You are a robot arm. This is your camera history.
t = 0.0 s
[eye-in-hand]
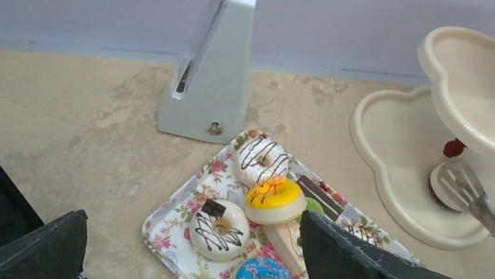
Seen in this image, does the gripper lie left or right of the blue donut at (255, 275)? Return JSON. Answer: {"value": "left"}
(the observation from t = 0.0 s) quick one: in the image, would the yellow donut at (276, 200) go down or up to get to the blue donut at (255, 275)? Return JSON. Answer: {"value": "down"}
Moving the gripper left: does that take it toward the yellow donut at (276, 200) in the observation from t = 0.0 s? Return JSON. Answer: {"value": false}
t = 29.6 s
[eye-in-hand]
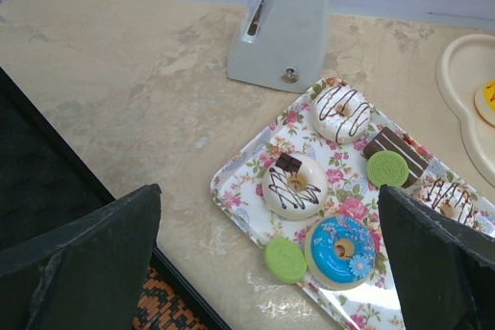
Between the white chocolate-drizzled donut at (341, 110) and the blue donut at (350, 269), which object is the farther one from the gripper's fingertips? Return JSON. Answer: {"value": "white chocolate-drizzled donut"}
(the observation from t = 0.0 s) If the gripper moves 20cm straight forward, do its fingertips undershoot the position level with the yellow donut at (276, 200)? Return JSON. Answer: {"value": false}
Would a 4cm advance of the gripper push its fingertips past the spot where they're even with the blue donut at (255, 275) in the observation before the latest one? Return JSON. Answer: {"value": false}
